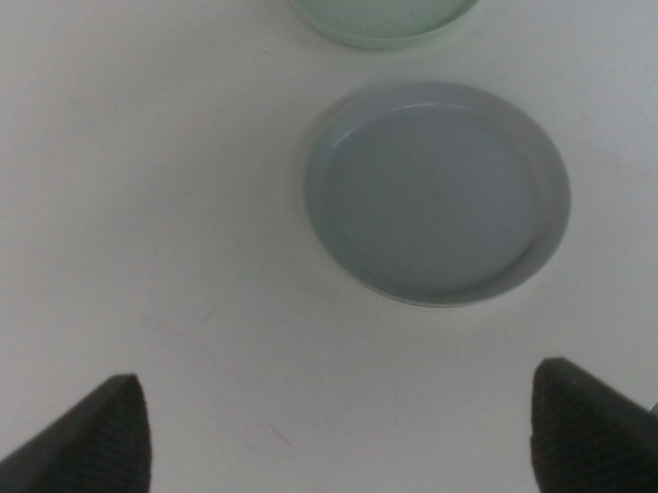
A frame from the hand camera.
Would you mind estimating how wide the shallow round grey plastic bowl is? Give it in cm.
Best guess: 18.1 centimeters.
